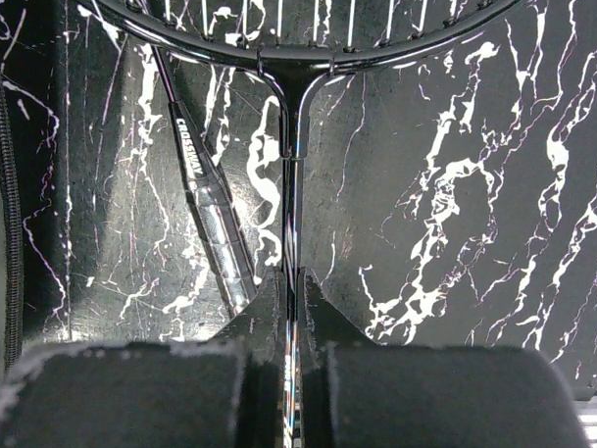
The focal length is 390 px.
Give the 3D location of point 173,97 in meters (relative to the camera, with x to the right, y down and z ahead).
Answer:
(-0.072, -0.073, 0.221)

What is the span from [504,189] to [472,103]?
7.6cm

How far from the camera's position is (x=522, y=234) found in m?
0.314

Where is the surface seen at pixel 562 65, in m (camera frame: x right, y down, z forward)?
(0.181, -0.109, 0.261)

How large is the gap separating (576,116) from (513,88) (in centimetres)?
6.1

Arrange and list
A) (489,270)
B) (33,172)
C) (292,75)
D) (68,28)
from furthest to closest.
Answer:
1. (489,270)
2. (33,172)
3. (68,28)
4. (292,75)

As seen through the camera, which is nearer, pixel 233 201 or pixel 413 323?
pixel 233 201

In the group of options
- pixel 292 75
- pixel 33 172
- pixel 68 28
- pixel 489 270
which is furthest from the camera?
pixel 489 270

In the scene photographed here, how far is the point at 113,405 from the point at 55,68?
23.6 cm

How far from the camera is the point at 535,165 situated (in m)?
0.290

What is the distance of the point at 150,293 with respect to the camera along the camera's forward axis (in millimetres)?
273

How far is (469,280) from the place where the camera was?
0.323 m

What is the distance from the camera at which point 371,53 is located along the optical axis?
0.115 meters

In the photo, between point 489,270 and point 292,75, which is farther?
point 489,270

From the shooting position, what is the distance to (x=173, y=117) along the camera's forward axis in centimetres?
22.3

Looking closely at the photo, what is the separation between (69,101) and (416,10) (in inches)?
8.26

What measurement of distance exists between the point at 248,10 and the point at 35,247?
198 mm

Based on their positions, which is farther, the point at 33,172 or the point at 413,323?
the point at 413,323

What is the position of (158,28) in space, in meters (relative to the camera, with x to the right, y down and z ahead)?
(-0.041, -0.057, 0.113)

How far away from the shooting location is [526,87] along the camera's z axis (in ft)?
0.863

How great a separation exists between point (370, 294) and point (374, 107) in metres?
0.146

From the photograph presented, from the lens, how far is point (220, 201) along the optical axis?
234 mm

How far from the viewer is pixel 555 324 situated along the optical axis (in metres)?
0.365
